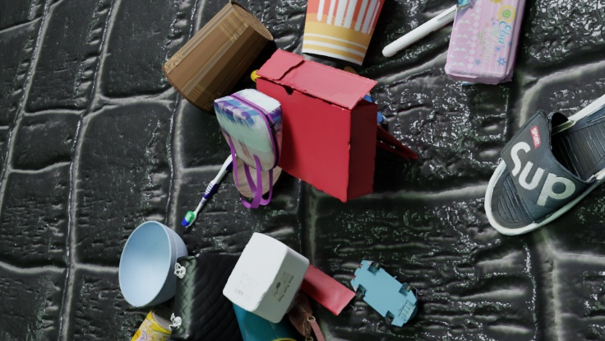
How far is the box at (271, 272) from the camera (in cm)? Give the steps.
Opposite edges: (282, 242), (248, 312)
Real span across the view ≈ 11.1 cm
Apparent span = √((282 − 248)² + (312 − 242)²) = 78 px
Focal length ≈ 750 px
Depth = focal length × real span ÷ apparent span = 750 × 11.1 ÷ 78 = 106.7 cm
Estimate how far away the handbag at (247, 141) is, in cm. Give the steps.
Opposite edges: (236, 91), (268, 203)
Real span across the view ≈ 16.7 cm
Apparent span = √((268 − 236)² + (203 − 91)²) = 116 px
Depth = focal length × real span ÷ apparent span = 750 × 16.7 ÷ 116 = 108.0 cm
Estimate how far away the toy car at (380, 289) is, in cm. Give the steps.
Opposite edges: (356, 269), (412, 316)
Real span across the view ≈ 9.8 cm
Apparent span = √((412 − 356)² + (316 − 269)²) = 73 px
Depth = focal length × real span ÷ apparent span = 750 × 9.8 ÷ 73 = 100.7 cm
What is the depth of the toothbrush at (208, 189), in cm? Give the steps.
Opposite edges: (232, 158), (183, 227)
Real span across the view ≈ 15.1 cm
Apparent span = √((232 − 183)² + (227 − 158)²) = 85 px
Depth = focal length × real span ÷ apparent span = 750 × 15.1 ÷ 85 = 133.2 cm
